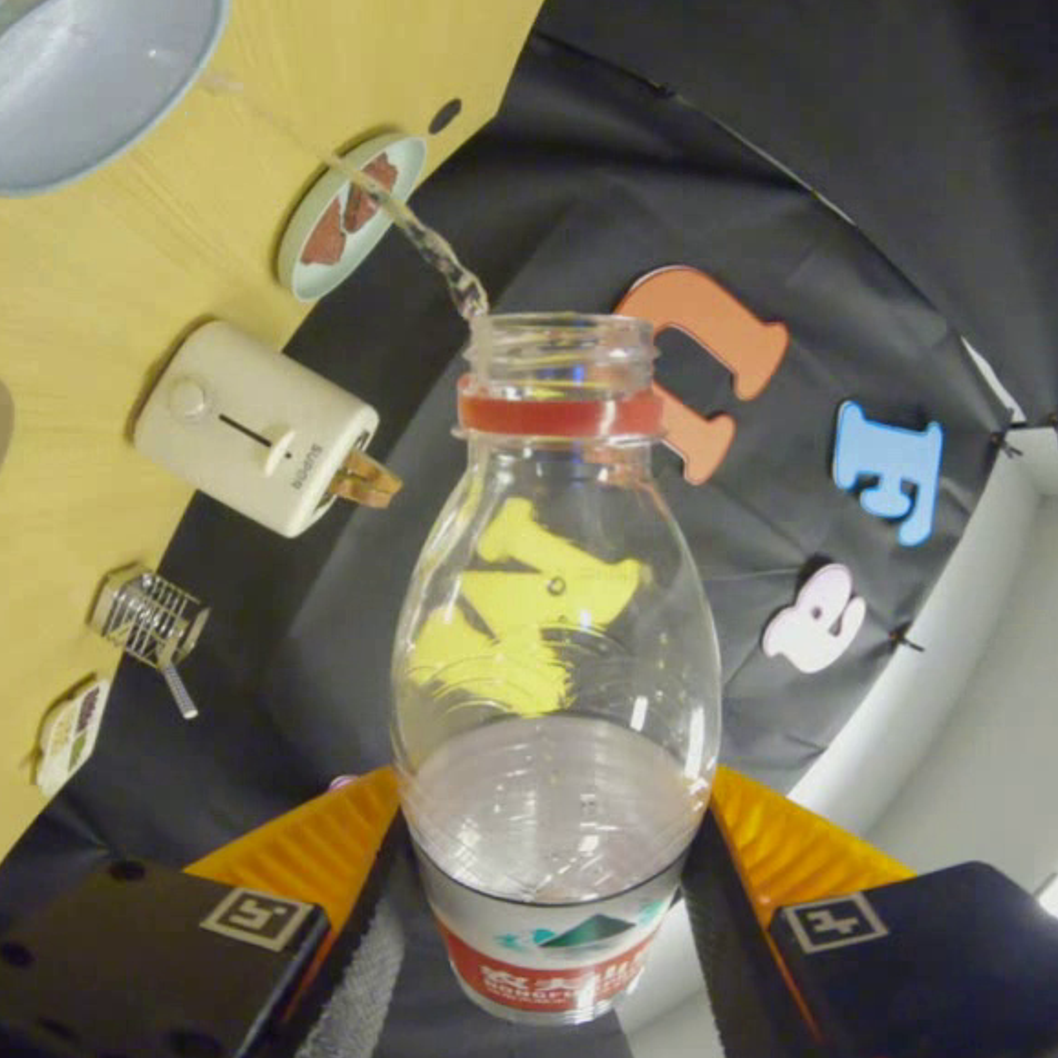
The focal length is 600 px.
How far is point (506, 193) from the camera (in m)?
0.711
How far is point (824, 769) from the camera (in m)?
1.412
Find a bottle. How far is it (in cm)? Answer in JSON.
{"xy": [557, 665], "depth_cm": 8.8}
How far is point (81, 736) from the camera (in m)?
0.480
